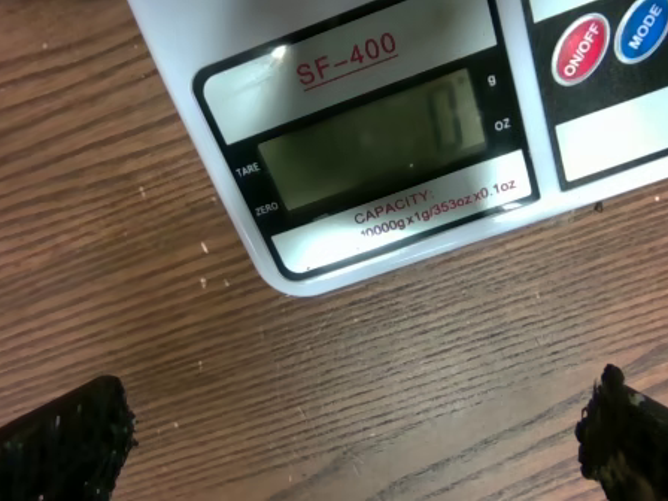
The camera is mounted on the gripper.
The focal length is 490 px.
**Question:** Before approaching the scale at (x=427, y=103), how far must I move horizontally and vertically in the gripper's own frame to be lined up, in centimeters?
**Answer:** 1.4 cm to the right, 5.0 cm up

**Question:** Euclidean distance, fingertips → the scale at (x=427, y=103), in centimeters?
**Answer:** 6.7 cm

